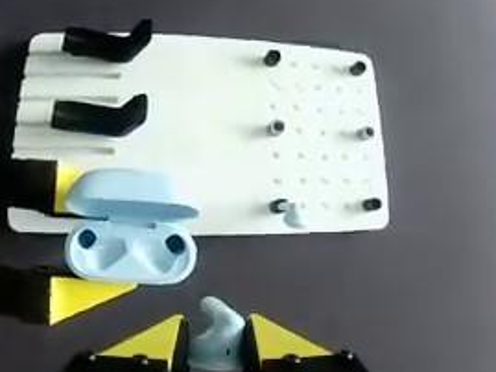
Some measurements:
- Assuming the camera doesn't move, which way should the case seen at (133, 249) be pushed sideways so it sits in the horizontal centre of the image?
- right
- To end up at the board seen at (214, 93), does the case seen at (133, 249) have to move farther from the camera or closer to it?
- farther
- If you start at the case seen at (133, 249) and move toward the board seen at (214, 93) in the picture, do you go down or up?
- up
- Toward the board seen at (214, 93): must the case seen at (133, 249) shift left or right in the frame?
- right
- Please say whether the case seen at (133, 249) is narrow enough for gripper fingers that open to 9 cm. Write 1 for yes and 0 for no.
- 1
